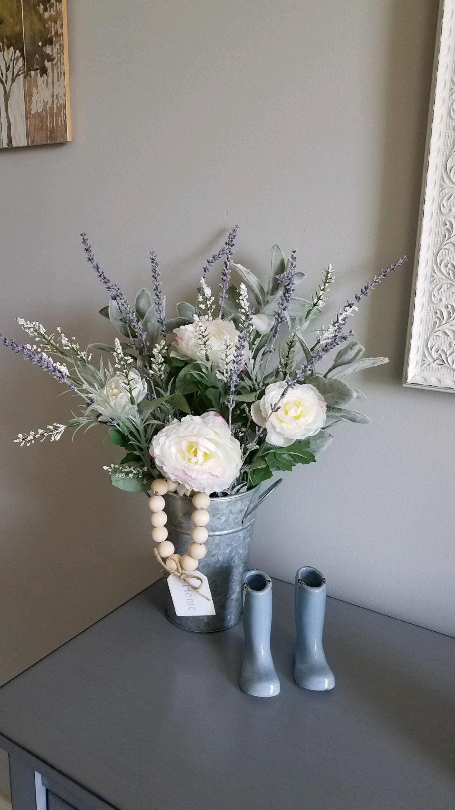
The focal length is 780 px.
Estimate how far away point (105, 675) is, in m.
0.98
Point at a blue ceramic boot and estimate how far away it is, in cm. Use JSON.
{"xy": [258, 636], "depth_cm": 95.9}
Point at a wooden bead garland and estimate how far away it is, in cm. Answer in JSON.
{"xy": [162, 532], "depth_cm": 100.0}
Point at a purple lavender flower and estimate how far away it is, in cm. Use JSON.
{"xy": [115, 294], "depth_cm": 101.0}
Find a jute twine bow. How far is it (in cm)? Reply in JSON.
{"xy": [181, 574], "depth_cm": 101.0}
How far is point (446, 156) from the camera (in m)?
0.96
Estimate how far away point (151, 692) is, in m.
0.95
